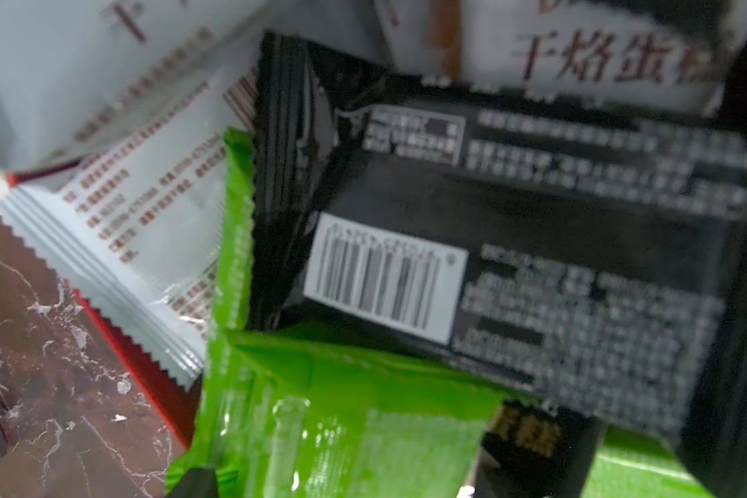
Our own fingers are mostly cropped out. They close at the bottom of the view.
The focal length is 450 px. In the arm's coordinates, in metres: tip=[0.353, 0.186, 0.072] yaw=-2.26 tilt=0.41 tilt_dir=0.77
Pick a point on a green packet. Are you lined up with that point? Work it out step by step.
Green packet: at (322, 463)
Where the gripper would land: (345, 490)
Error right in the picture ≈ -0.002 m
Error up in the picture ≈ 0.013 m
Picture right, in the arm's axes = (cos(yaw), sin(yaw)) = (cos(-2.26), sin(-2.26)) = (-0.636, -0.772)
Picture up, in the arm's axes = (-sin(yaw), cos(yaw)) = (0.772, -0.636)
Move = error right × picture right + error up × picture up = -0.002 × (-0.636, -0.772) + 0.013 × (0.772, -0.636) = (0.011, -0.007) m
New position = tip + move = (0.353, 0.186) + (0.011, -0.007) = (0.364, 0.179) m
Distance to move = √(0.011² + (-0.007)²) = 0.013 m
Lined up (within 0.02 m)? 0.013 < 0.02, so yes
